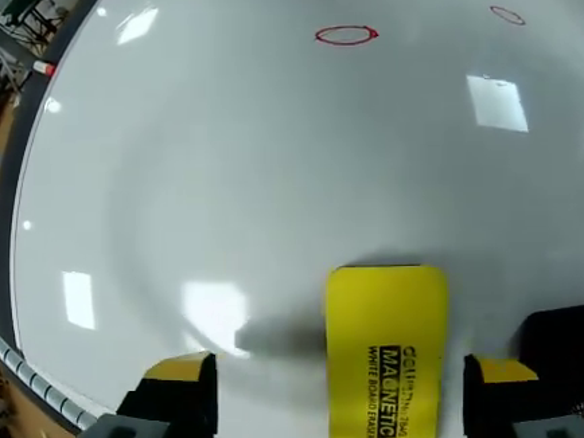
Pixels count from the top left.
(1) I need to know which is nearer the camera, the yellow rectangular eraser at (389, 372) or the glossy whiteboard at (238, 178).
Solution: The yellow rectangular eraser
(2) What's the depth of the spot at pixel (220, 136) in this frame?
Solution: 15.6 cm
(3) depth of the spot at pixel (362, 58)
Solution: 14.9 cm
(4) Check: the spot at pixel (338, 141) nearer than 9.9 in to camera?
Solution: Yes
